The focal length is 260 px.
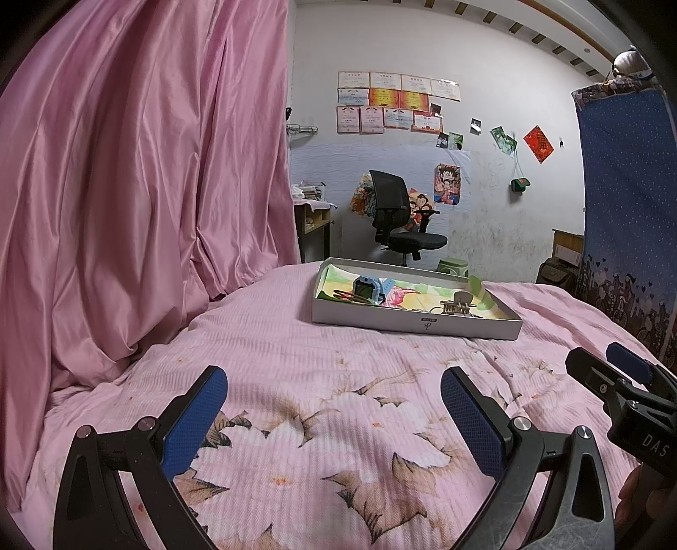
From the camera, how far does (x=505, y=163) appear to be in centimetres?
183.6

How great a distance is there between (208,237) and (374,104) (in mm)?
1963

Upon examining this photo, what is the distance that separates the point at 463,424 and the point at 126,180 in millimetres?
525

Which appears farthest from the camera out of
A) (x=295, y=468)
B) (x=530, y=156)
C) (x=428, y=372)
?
(x=530, y=156)

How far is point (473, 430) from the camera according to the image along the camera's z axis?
0.231 ft

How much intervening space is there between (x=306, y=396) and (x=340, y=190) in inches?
85.55

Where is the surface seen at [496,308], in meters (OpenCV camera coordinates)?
(0.315, 0.026, 0.436)

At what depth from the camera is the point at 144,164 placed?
33.9 cm

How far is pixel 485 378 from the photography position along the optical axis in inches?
9.79

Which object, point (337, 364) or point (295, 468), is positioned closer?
point (295, 468)

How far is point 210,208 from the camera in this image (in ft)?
2.81

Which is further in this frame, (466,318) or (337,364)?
(466,318)

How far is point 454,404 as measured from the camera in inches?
3.46

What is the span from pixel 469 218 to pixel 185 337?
239.4cm

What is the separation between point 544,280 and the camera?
1242 millimetres

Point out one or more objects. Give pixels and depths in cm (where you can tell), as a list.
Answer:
- blue watch (367, 292): 38.4 cm
- pink curtain (126, 191): 31.2 cm
- shallow grey box (417, 325): 35.0 cm
- blue cloth (627, 211)
- black office chair (397, 220)

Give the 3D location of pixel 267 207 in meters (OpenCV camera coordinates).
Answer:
(-0.286, -0.371, 1.043)

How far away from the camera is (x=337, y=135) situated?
197.0cm
